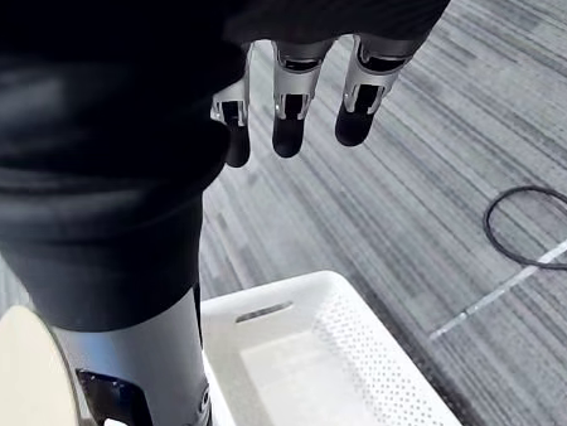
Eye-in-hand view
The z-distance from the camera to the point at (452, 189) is 58.0cm.
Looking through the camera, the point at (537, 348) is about 48.0cm away.
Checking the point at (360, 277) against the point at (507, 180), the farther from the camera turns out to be the point at (360, 277).
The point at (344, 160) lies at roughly 71.3cm from the camera.
